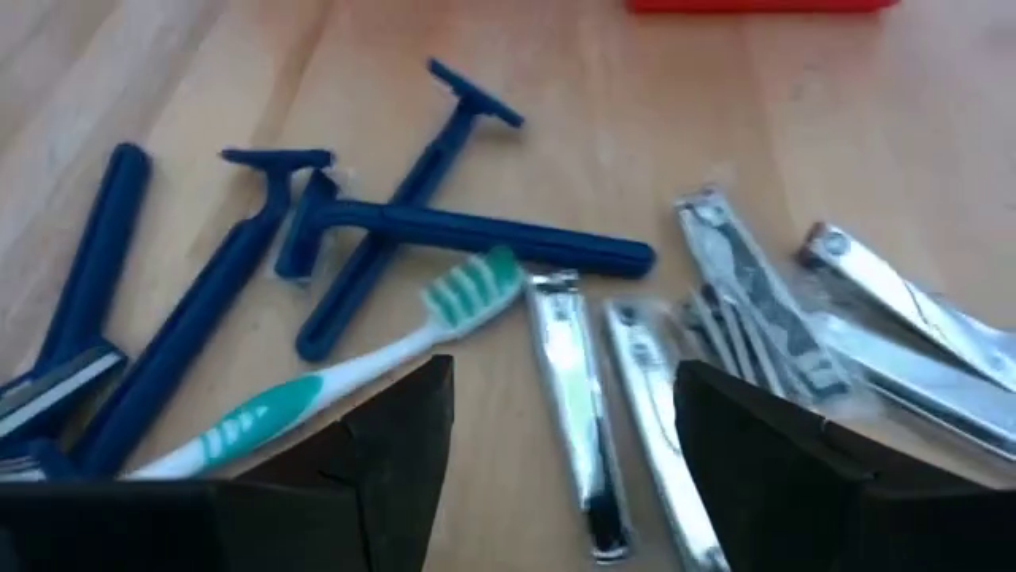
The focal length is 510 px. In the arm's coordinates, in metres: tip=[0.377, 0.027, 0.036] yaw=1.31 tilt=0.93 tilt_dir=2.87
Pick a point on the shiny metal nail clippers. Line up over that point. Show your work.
Shiny metal nail clippers: pixel (580, 417)
Where the gripper would land: (546, 430)
Gap right in the image ≈ 0.008 m
Gap up in the image ≈ 0.001 m
Image right, in the arm's axes = (cos(yaw), sin(yaw)) = (cos(1.31), sin(1.31)) = (0.258, 0.966)
Image up, in the arm's axes = (-sin(yaw), cos(yaw)) = (-0.966, 0.258)
Move = gap right × image right + gap up × image up = 0.008 × (0.258, 0.966) + 0.001 × (-0.966, 0.258) = (0.001, 0.008) m
New position = tip + move = (0.377, 0.027) + (0.001, 0.008) = (0.378, 0.035) m
Length of the move = √(0.001² + 0.008²) = 0.008 m
Lined up to begin with (within 0.02 m)? 0.008 < 0.02, so yes
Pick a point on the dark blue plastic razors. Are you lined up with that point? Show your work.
Dark blue plastic razors: pixel (397, 215)
Where the gripper would land: (546, 430)
Gap right in the image ≈ -0.044 m
Gap up in the image ≈ 0.058 m
Image right, in the arm's axes = (cos(yaw), sin(yaw)) = (cos(1.31), sin(1.31)) = (0.258, 0.966)
Image up, in the arm's axes = (-sin(yaw), cos(yaw)) = (-0.966, 0.258)
Move = gap right × image right + gap up × image up = -0.044 × (0.258, 0.966) + 0.058 × (-0.966, 0.258) = (-0.067, -0.028) m
New position = tip + move = (0.377, 0.027) + (-0.067, -0.028) = (0.310, -0.001) m
Length of the move = √((-0.067)² + (-0.028)²) = 0.073 m
Lined up (within 0.02 m)? 0.073 ≥ 0.02, so no
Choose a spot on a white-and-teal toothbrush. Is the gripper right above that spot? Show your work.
White-and-teal toothbrush: pixel (343, 369)
Where the gripper would land: (546, 430)
Gap right in the image ≈ -0.056 m
Gap up in the image ≈ 0.014 m
Image right, in the arm's axes = (cos(yaw), sin(yaw)) = (cos(1.31), sin(1.31)) = (0.258, 0.966)
Image up, in the arm's axes = (-sin(yaw), cos(yaw)) = (-0.966, 0.258)
Move = gap right × image right + gap up × image up = -0.056 × (0.258, 0.966) + 0.014 × (-0.966, 0.258) = (-0.028, -0.050) m
New position = tip + move = (0.377, 0.027) + (-0.028, -0.050) = (0.349, -0.023) m
Length of the move = √((-0.028)² + (-0.050)²) = 0.057 m
Lined up (within 0.02 m)? 0.057 ≥ 0.02, so no
